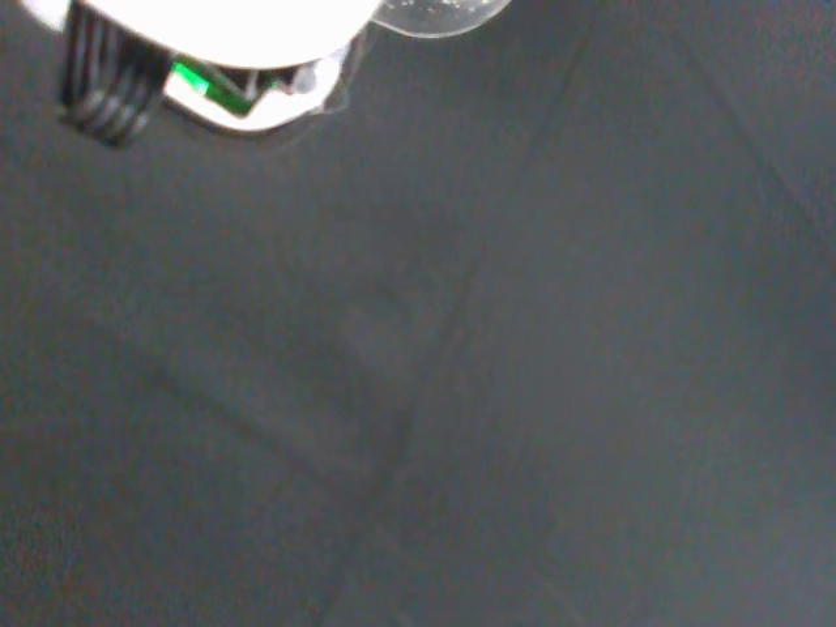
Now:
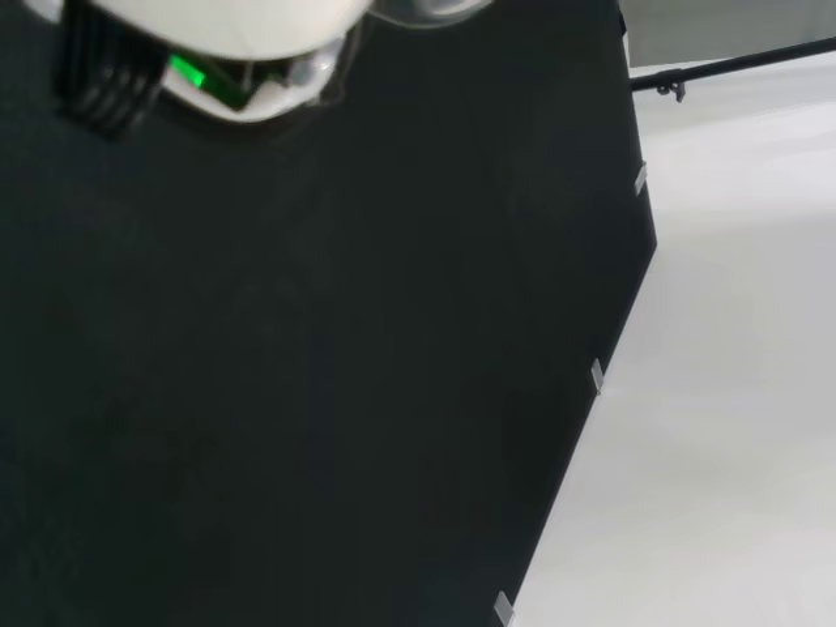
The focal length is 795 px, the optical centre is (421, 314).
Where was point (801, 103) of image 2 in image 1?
out of view
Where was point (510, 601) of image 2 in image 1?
out of view
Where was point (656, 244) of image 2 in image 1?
out of view
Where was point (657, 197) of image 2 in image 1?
out of view
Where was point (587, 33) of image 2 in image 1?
out of view
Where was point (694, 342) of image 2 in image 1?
out of view
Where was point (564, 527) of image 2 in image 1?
out of view
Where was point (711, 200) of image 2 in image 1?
out of view
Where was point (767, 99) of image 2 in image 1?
out of view
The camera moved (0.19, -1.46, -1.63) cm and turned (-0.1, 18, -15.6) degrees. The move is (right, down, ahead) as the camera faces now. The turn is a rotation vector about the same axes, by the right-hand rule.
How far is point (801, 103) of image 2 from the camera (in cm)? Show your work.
Match in image 1: out of view, so can't triangulate
Estimated depth ≈ 117.3 cm
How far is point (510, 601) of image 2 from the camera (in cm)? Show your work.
Match in image 1: out of view, so can't triangulate
Estimated depth ≈ 76.9 cm
